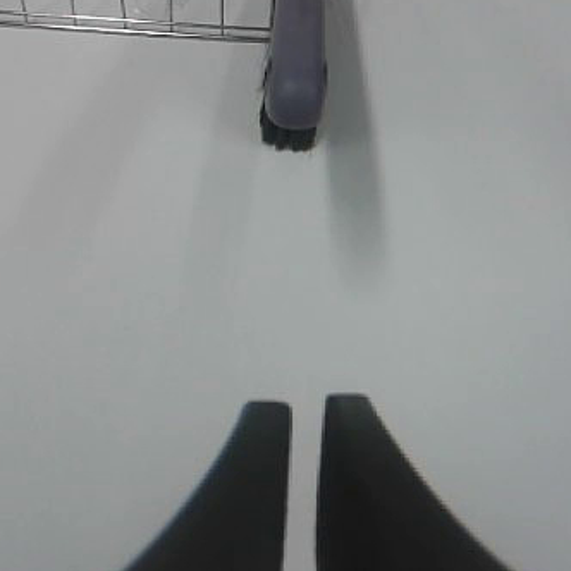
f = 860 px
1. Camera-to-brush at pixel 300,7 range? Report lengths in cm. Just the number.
46.7
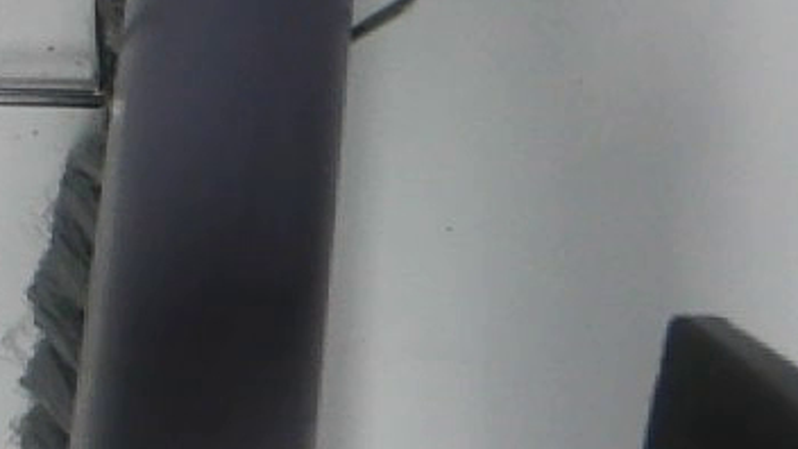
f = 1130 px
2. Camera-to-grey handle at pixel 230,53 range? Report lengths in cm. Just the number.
14.6
